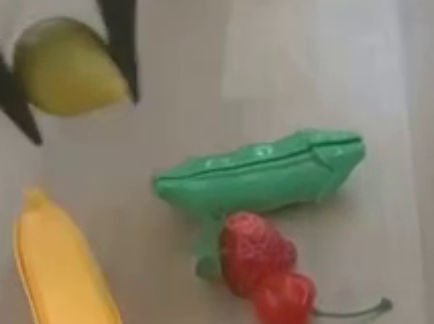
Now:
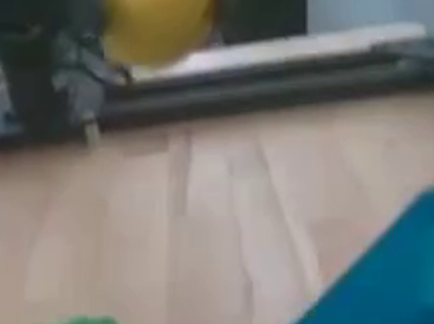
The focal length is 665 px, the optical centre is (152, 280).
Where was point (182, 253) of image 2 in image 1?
[420, 36]
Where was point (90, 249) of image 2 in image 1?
[297, 26]
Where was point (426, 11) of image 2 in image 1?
out of view
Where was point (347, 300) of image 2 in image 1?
out of view
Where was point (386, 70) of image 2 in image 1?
out of view
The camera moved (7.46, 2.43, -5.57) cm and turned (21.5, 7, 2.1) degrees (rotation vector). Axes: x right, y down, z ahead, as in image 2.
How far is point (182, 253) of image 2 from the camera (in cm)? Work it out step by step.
Match in image 1: (420, 36)
Lens distortion: small
Without the rotation = (420, 36) rotated by (-21.5, -7, -2.1) degrees = (312, 293)
Disparity in x = 312 - 182 = 130 px
Pixels from centre = 312 - 152 = 160 px
Depth = (focal length * move right - pixels from centre * move ahead) / disparity = (665 * 7.46 - 160 * (-5.57)) / 130 = (4960.9 - (-891.2)) / 130 = 5852.1 / 130 = 45.0 cm
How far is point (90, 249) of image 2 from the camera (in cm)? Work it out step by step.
Match in image 1: (297, 26)
Lens distortion: small
Without the rotation = (297, 26) rotated by (-21.5, -7, -2.1) degrees = (202, 286)
Disparity in x = 202 - 90 = 112 px
Pixels from centre = 202 - 152 = 50 px
Depth = (focal length * move right - pixels from centre * move ahead) / disparity = (665 * 7.46 - 50 * (-5.57)) / 112 = (4960.9 - (-278.5)) / 112 = 5239.4 / 112 = 46.8 cm
